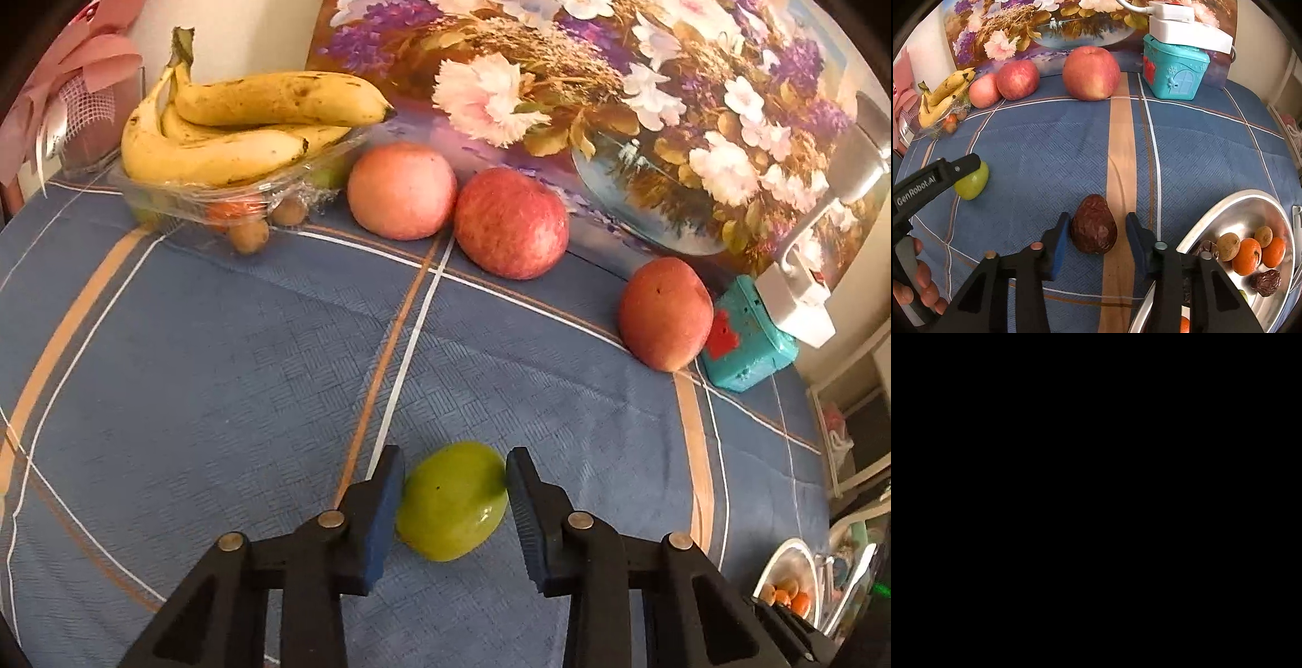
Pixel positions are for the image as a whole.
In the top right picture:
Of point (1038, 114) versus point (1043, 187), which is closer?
point (1043, 187)

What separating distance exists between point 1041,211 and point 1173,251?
0.11 metres

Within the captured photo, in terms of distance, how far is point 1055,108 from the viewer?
18.7 cm

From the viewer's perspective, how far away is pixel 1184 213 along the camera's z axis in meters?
0.12

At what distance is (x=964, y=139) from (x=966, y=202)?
123mm

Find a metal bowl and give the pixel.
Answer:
(1233,205)

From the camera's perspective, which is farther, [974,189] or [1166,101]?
[1166,101]

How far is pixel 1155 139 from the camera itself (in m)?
0.15

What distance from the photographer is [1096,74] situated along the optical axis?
0.15 meters

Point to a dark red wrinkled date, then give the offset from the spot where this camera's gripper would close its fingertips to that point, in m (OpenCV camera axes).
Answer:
(1094,225), offset (-0.003, -0.003, -0.028)

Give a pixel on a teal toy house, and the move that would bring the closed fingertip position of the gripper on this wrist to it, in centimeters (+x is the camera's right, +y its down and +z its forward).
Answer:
(1173, 69), offset (9.1, -16.5, 1.2)

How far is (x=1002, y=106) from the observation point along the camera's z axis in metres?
0.21

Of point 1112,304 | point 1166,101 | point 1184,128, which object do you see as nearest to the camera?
point 1112,304

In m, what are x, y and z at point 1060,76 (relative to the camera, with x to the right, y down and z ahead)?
(-0.065, -0.180, 0.237)

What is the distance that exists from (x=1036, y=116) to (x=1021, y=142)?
0.143ft

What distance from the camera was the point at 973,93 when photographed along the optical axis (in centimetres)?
18.6

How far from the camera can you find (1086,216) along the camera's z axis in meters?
0.11

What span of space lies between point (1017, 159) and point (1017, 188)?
33mm

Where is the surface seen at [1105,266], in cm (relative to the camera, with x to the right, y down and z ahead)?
(0.7, 7.2, 11.0)

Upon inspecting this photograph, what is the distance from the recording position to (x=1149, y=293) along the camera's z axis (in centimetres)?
7.3
